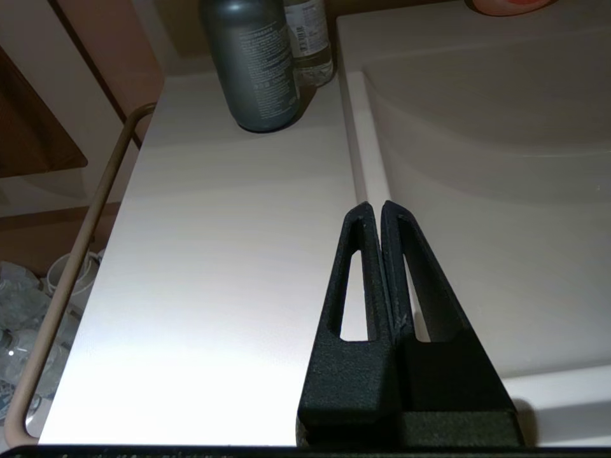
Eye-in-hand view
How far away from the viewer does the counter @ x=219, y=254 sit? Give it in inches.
Around 13.6in.
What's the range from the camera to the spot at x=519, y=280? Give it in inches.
Around 13.5in.
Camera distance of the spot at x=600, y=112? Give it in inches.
Around 16.6in.
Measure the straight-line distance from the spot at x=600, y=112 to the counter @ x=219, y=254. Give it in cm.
Around 42.9cm.
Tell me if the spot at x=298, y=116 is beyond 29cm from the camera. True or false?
True.
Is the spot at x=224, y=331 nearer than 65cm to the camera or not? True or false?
True.
